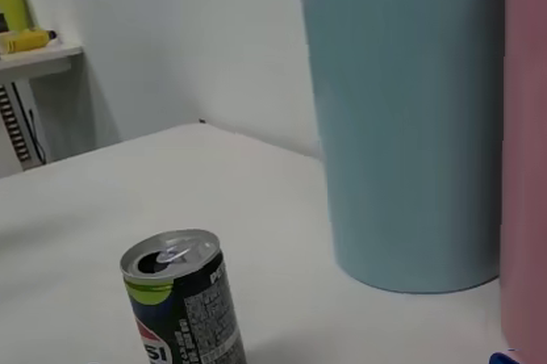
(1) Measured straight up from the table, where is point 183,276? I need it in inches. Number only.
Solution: 4.0
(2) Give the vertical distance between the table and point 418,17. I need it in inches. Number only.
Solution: 7.6
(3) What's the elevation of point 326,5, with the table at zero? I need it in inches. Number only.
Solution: 8.0
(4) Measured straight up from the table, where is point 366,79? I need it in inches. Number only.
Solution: 6.3
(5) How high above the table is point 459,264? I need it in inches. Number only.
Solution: 0.9
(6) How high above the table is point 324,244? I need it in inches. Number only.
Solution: 0.0
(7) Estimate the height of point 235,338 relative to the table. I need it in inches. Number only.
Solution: 1.9
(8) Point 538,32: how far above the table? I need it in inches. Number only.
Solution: 7.4
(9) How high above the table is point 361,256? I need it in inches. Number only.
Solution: 0.9
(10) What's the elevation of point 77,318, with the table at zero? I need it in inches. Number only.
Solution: 0.0
